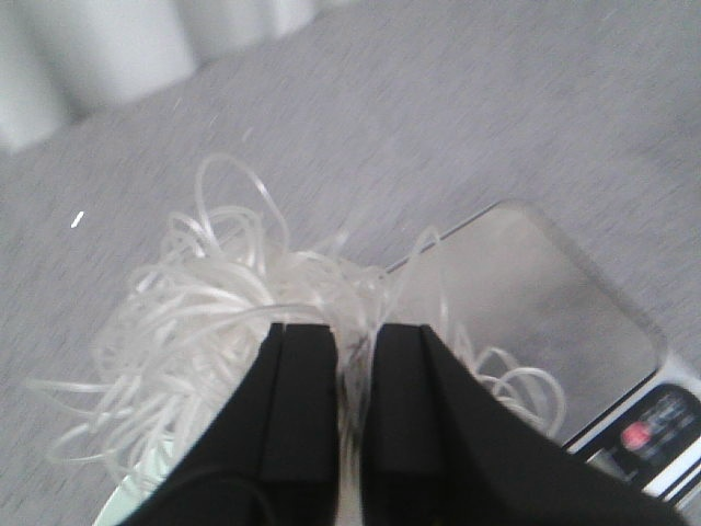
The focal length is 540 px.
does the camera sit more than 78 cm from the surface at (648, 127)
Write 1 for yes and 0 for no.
0
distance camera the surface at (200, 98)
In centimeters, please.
50.4 cm
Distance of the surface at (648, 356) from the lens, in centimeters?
31.1 cm
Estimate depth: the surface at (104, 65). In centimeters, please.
48.8 cm
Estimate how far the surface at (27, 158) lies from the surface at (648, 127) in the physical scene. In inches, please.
21.1 in
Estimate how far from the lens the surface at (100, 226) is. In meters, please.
0.426 m
